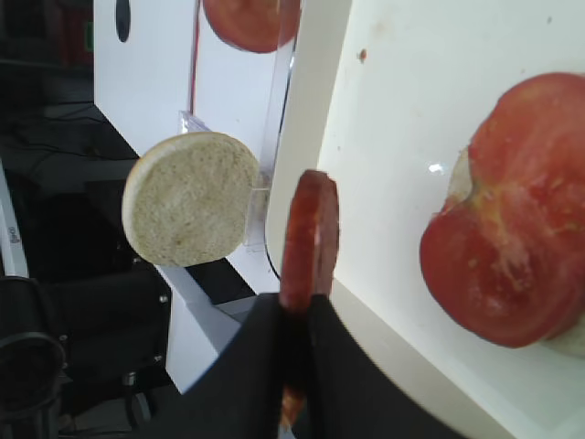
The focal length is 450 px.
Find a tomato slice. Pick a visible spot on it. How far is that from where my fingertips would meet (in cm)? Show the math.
Where the fingertips would meet: at (294, 329), depth ≈ 11.9 cm
Tomato slice: at (512, 257), depth ≈ 14.5 cm
Ahead = object depth - fingertip depth = 14.5 - 11.9 = 2.6 cm
Right of the fingertips ≈ 7.0 cm
Down from the fingertips ≈ -1.6 cm
Distance = √(ahead² + right² + down²) = √(2.6² + 7.0² + (-1.6)²) = 7.6 cm
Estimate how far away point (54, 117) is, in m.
2.493
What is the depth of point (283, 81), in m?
0.236
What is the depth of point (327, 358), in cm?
8.6
